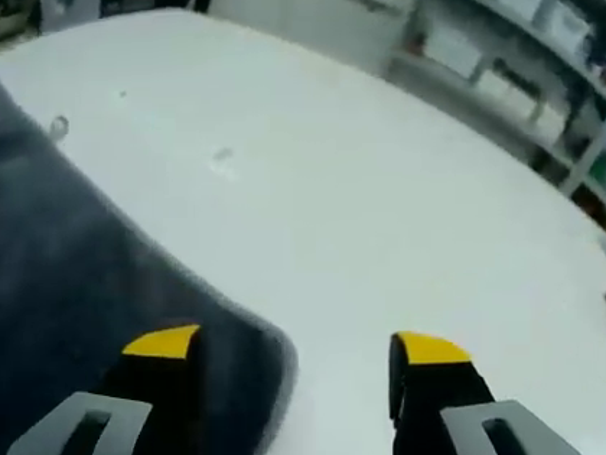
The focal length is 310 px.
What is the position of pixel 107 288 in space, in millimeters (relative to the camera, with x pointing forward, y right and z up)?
(174, -130, -44)

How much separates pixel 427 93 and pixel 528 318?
219.5cm

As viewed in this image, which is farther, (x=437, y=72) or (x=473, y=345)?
(x=437, y=72)

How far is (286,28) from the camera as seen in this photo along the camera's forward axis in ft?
7.021

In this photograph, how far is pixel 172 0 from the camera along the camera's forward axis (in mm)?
1840

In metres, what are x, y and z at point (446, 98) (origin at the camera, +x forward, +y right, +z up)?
(2.007, 1.112, 0.949)

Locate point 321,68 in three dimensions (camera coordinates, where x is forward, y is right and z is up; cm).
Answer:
(64.1, 4.5, 36.5)

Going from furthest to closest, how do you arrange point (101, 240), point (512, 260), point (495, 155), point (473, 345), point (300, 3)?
point (300, 3)
point (495, 155)
point (512, 260)
point (473, 345)
point (101, 240)

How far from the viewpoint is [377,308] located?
247 mm

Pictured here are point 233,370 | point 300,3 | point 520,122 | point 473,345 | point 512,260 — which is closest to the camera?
point 233,370

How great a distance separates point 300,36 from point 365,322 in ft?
8.293

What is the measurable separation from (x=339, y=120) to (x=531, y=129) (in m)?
1.855

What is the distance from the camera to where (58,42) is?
0.424 m

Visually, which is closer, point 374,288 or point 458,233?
point 374,288

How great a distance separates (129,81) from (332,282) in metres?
0.413

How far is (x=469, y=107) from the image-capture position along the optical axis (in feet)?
6.466

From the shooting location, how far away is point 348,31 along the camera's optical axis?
6.662ft

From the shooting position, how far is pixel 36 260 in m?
0.161

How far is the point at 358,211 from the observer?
12.77 inches

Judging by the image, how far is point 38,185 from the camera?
19.7 centimetres

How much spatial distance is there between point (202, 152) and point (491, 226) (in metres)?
0.406

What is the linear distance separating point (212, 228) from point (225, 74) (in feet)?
1.156

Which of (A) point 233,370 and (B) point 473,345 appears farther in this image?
(B) point 473,345
